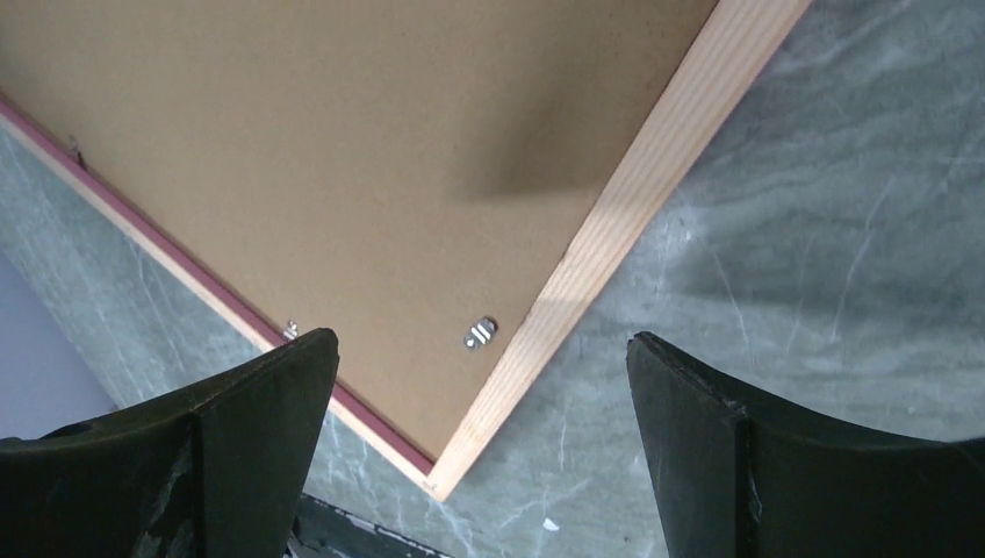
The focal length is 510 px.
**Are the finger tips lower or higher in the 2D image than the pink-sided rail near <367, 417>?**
higher

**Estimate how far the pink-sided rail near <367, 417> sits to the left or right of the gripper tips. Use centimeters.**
left 7.3

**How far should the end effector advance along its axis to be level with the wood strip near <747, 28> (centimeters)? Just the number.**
3.6

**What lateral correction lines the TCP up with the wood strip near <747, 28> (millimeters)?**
right 62

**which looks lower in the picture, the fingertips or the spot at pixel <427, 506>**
the spot at pixel <427, 506>

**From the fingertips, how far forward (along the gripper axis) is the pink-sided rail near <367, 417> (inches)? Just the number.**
1.7

